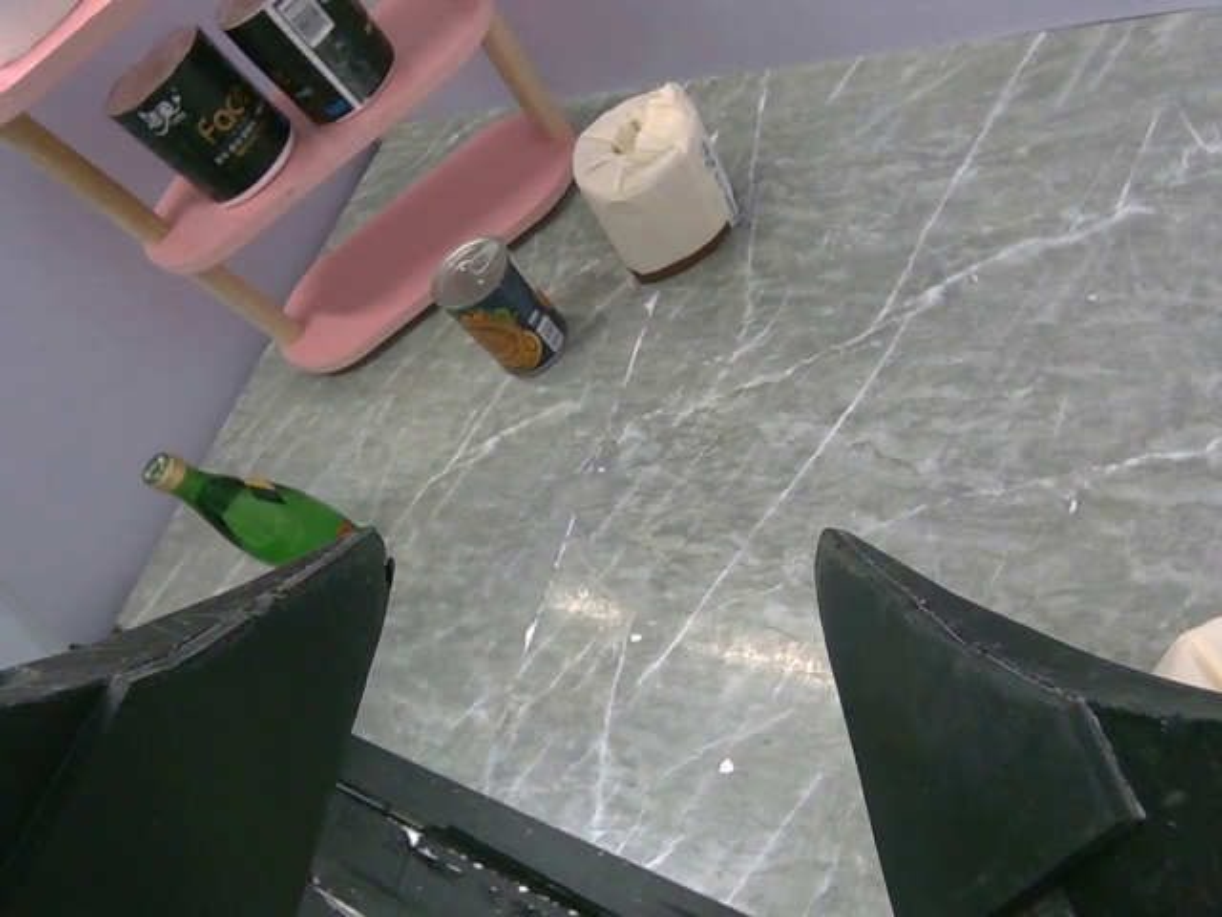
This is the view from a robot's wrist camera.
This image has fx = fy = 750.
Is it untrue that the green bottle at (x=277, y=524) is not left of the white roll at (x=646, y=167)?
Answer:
yes
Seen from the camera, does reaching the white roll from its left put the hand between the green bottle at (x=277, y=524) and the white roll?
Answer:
yes
